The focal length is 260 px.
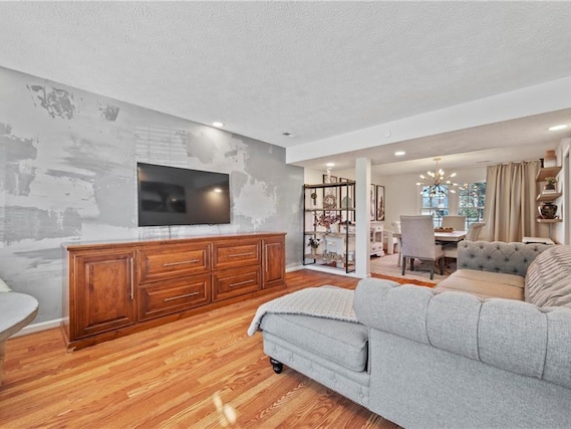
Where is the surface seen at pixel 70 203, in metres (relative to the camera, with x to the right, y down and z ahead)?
(-2.17, -0.11, 2.48)

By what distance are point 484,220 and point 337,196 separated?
12.3ft

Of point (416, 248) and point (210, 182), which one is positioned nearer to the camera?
point (210, 182)

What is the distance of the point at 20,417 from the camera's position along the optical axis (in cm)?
134

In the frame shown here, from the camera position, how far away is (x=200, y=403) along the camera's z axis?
4.96 ft

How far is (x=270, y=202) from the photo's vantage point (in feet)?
15.2

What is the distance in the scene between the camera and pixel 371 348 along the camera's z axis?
1.31m

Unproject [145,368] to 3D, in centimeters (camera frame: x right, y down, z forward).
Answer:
(-104, 113, 184)

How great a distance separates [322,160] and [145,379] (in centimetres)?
407

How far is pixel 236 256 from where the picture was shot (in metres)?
3.27

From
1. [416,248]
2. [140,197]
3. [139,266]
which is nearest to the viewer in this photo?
[139,266]

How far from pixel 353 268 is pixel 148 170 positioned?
12.9 ft

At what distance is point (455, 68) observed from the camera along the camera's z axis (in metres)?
2.31

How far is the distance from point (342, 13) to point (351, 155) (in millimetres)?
2831

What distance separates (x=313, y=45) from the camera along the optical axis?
196cm

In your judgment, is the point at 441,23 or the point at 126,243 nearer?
the point at 441,23

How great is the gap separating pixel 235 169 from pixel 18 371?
124 inches

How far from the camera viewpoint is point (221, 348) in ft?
7.03

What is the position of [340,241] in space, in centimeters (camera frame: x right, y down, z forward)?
(109, 54, 526)

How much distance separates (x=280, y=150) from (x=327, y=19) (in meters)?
3.19

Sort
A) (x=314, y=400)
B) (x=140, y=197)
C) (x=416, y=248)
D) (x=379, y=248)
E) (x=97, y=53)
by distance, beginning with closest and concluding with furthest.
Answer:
(x=314, y=400) < (x=97, y=53) < (x=140, y=197) < (x=416, y=248) < (x=379, y=248)

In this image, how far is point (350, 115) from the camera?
11.0 feet

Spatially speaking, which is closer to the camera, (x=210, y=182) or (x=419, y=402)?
(x=419, y=402)
